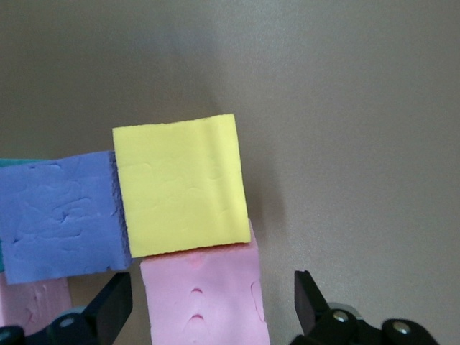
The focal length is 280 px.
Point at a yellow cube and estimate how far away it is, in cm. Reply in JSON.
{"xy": [181, 181], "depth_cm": 13.3}
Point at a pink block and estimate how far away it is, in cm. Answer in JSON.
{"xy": [205, 292], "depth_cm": 13.8}
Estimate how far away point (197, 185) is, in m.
0.13
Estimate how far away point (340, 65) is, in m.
0.19
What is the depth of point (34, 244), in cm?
13.8
